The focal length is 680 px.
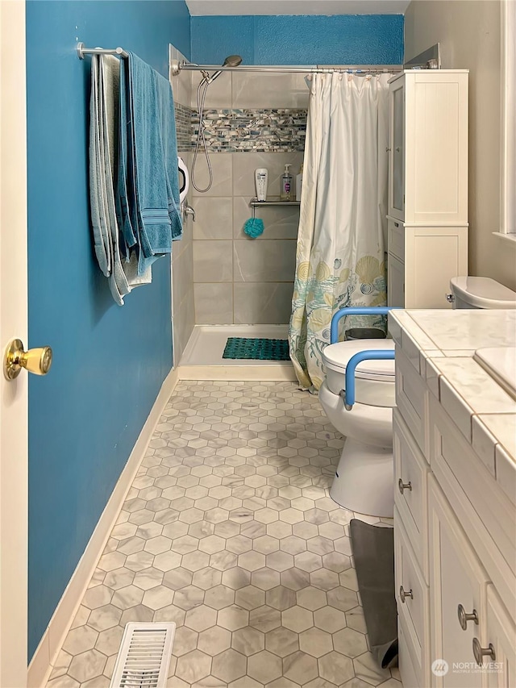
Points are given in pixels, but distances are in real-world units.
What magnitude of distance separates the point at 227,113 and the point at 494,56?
231 cm

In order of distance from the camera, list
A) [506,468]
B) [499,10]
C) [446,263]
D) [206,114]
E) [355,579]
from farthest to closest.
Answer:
[206,114] > [446,263] > [499,10] > [355,579] > [506,468]

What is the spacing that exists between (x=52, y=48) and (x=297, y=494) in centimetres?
169

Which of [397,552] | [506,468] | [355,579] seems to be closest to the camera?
[506,468]

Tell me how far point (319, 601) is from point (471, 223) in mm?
1776

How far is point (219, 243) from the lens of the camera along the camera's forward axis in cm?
478

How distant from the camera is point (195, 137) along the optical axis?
15.0 ft

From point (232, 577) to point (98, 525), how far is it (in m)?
0.46

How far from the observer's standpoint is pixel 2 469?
993mm

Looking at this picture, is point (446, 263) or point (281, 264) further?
point (281, 264)

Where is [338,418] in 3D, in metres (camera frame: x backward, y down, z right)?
(-2.41, 0.26, 0.28)

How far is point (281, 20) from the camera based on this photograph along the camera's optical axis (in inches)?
174

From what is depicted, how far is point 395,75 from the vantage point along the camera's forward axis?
3.27 m

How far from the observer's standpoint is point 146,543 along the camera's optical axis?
7.29 ft

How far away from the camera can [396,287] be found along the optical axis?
3.31 metres

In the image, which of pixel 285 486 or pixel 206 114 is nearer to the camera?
pixel 285 486

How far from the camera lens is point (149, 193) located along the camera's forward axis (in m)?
2.25

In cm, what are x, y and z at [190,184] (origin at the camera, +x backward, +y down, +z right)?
(-464, -108, -46)

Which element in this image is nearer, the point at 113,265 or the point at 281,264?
the point at 113,265

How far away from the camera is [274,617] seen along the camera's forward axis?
1841 millimetres

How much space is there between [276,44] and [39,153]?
10.8 feet

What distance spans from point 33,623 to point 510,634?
1.12 m

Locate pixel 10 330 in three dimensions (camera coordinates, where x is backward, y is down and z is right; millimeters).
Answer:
(-1013, -20, -366)
